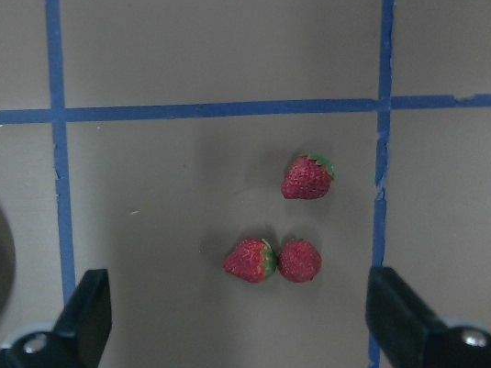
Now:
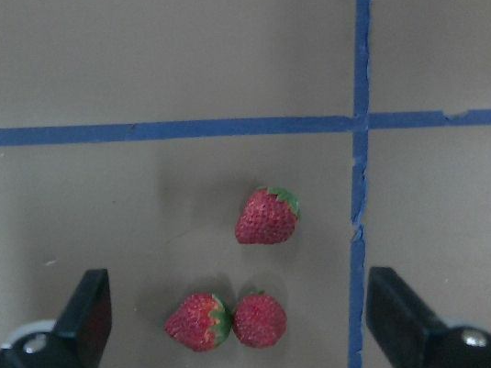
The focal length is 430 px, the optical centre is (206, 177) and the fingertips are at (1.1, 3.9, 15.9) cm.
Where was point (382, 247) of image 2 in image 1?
[400, 206]
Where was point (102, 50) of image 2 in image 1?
[175, 45]
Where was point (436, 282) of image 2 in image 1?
[446, 236]
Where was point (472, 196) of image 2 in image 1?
[478, 166]
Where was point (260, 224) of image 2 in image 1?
[302, 183]
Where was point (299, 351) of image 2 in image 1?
[330, 289]
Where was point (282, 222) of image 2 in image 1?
[320, 181]
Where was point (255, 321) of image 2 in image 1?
[297, 259]
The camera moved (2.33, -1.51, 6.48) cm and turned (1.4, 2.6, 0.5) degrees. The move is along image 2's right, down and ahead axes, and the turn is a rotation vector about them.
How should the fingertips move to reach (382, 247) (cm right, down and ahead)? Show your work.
In image 1: (400, 206)
Lens distortion: small
With the camera's turn undone = (400, 206) rotated by (-1.4, -2.6, -0.5) degrees = (378, 214)
Parallax in y = 214 − 247 = -33 px
Pixels from centre = 214 − 177 = 37 px
Depth = (focal length × move down − pixels from centre × move ahead) / parallax = (430 × (-1.51) − 37 × 6.48) / (-33) = (-649.3 − 239.76) / (-33) = -889.06 / (-33) = 26.9 cm
Right of the camera = (x − centre x) × depth / focal length = (382 − 206) × 26.9 / 430 = 11.0 cm
Down from the camera = (y − centre y) × depth / focal length = (247 − 177) × 26.9 / 430 = 4.4 cm
From the fingertips = (right, down, depth) − fingertips = (11.0, 4.4, 26.9) − (1.1, 3.9, 15.9) = (9.9, 0.5, 11.0) cm
If I closed now, would that point be between the fingertips? no
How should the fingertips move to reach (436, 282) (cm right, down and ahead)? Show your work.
In image 1: (446, 236)
Lens distortion: small
With the camera's turn undone = (446, 236) rotated by (-1.4, -2.6, -0.5) degrees = (422, 243)
Parallax in y = 243 − 282 = -39 px
Pixels from centre = 243 − 177 = 66 px
Depth = (focal length × move down − pixels from centre × move ahead) / parallax = (430 × (-1.51) − 66 × 6.48) / (-39) = (-649.3 − 427.68) / (-39) = -1076.98 / (-39) = 27.6 cm
Right of the camera = (x − centre x) × depth / focal length = (436 − 206) × 27.6 / 430 = 14.8 cm
Down from the camera = (y − centre y) × depth / focal length = (282 − 177) × 27.6 / 430 = 6.7 cm
From the fingertips = (right, down, depth) − fingertips = (14.8, 6.7, 27.6) − (1.1, 3.9, 15.9) = (13.7, 2.8, 11.7) cm
If I closed now, would that point be between the fingertips? no
